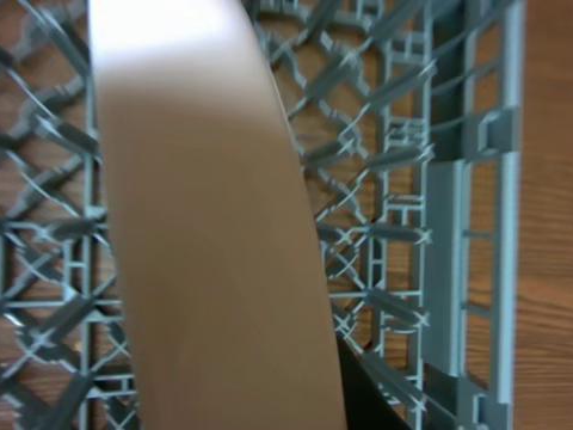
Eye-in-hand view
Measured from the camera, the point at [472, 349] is 0.282 m away.
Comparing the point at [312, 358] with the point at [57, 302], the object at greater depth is the point at [57, 302].
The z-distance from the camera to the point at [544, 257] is 0.360 m.
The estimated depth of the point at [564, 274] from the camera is 0.365 m.
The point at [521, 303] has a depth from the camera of 0.355 m.
